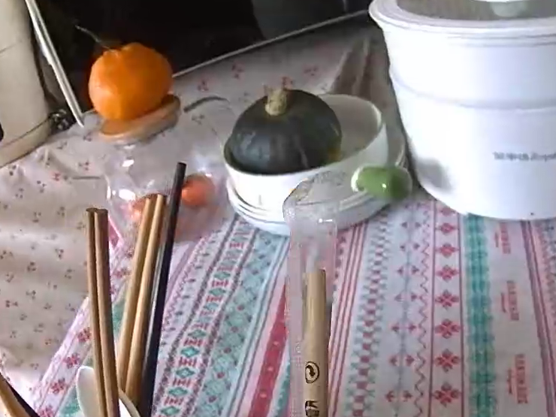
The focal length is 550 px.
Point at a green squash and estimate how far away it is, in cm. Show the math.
Position in the image: (286, 131)
Opposite edges: (232, 131), (341, 131)
Apparent size = 341 − 232 = 109 px
Real size ≈ 9.8 cm
Depth = focal length × real size / apparent size = 550 × 9.8 / 109 = 49.4 cm
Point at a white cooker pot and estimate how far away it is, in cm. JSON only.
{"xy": [495, 66], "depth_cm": 35.0}
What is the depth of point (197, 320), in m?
0.446
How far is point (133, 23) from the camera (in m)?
0.539
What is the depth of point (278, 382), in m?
0.385
